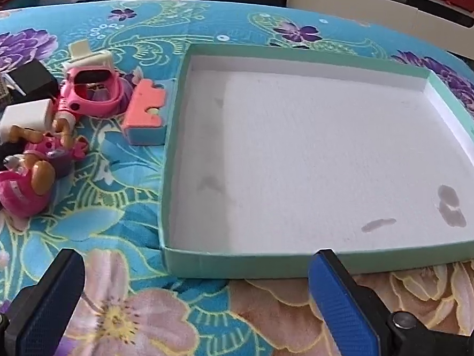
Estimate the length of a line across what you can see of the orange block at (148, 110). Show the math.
True span ≈ 3.6 cm
Edges: (128, 106), (170, 116)
Span in pixels = √((170 - 128)² + (116 - 106)²) = 43 px
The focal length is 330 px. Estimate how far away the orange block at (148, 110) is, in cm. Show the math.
Distance = focal length · true span / span in pixels = 330 · 3.6 / 43 = 27.6 cm
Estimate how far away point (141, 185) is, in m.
0.224
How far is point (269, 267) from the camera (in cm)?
16.2
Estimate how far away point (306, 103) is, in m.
0.292
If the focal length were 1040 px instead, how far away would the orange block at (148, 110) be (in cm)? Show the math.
Distance = focal length · true span / span in pixels = 1040 · 3.6 / 43 = 87.1 cm
